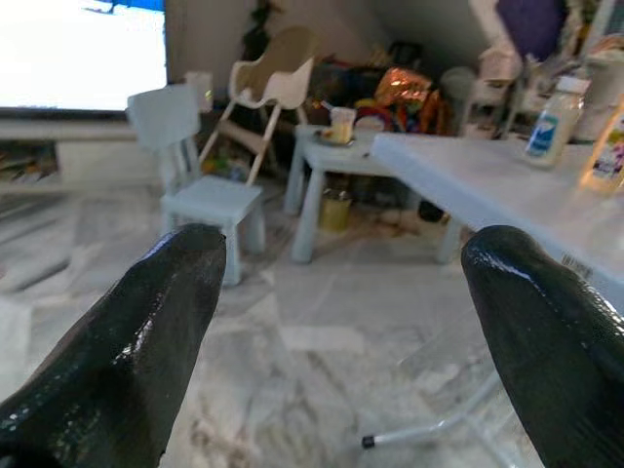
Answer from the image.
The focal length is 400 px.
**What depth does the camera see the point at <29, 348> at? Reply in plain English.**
Looks like 1096 millimeters.

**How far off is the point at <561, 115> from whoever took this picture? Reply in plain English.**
I'd estimate 612 millimeters.

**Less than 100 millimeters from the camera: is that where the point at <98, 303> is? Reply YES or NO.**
YES.

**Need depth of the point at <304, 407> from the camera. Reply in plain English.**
Maybe 1049 millimeters.

